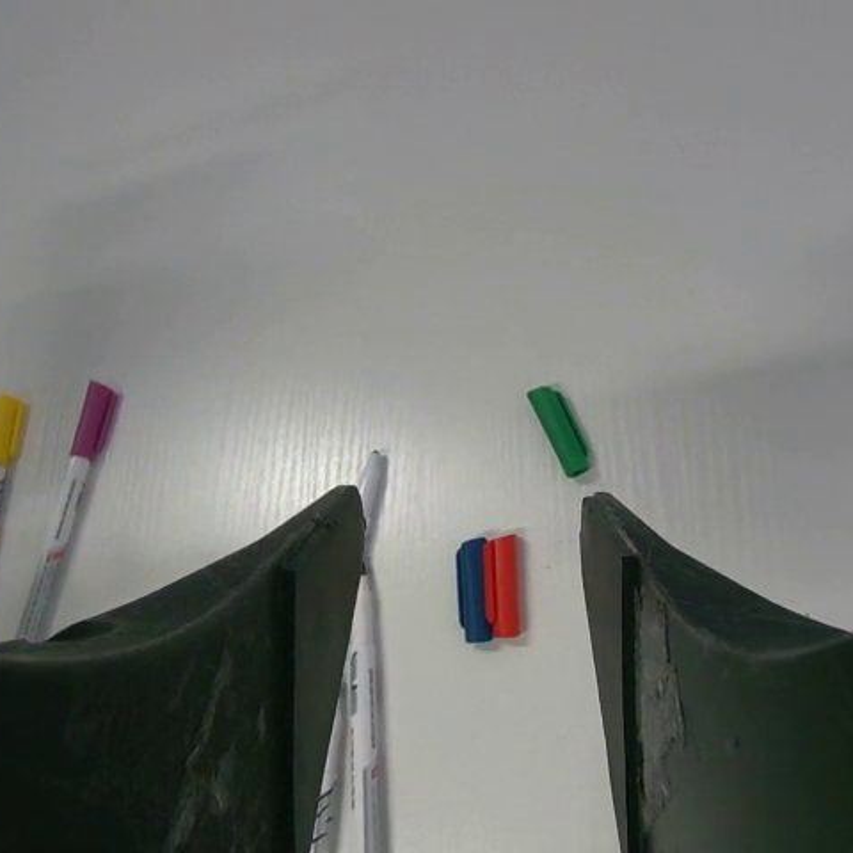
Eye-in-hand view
Moving the purple-capped pen at (100, 404) over to the white pen at (356, 709) requires a horizontal shift in the frame to the right.
from the camera's view, the white pen at (356, 709) is, relative to the yellow-capped pen at (9, 413), on the right.
In this shot, the vertical image direction of the purple-capped pen at (100, 404) with respect to the white pen at (356, 709) is up.
